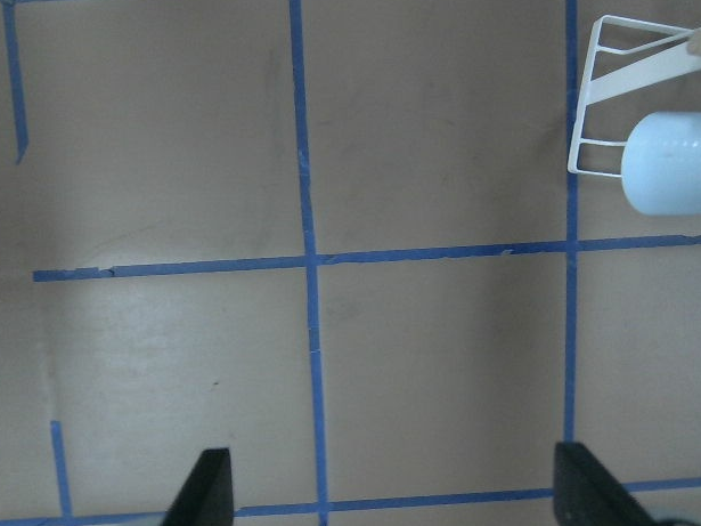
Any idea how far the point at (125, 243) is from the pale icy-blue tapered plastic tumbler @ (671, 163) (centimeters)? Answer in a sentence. The distance separating the point at (125, 243) and the pale icy-blue tapered plastic tumbler @ (671, 163) is roughly 43.7 cm.
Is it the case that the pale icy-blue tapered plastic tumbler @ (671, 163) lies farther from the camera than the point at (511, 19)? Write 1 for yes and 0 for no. 0
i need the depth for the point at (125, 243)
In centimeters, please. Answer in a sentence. The point at (125, 243) appears at a camera distance of 47.5 cm.
